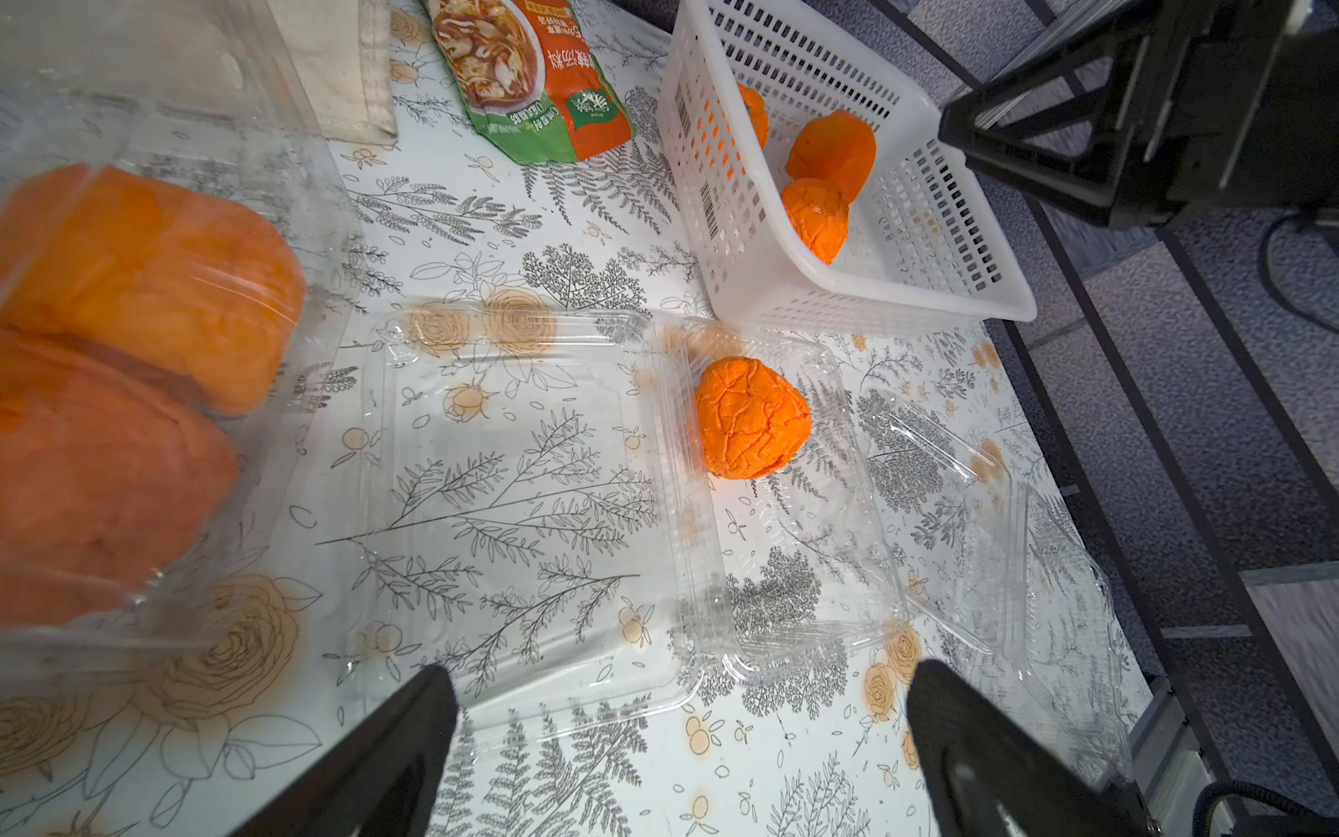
Q: To reach the white basket at <923, 271>, which vertical direction in the picture must the orange at <755, 420> travel?
A) down
B) up
A: B
Q: Is the orange at <755, 420> narrow enough to be grasped by fingers that can open only to 49 millimetres?
A) Yes
B) No
A: B
Q: Is the orange at <755, 420> sitting left or right of the container at <537, 538> in the photo?
A) right
B) left
A: A
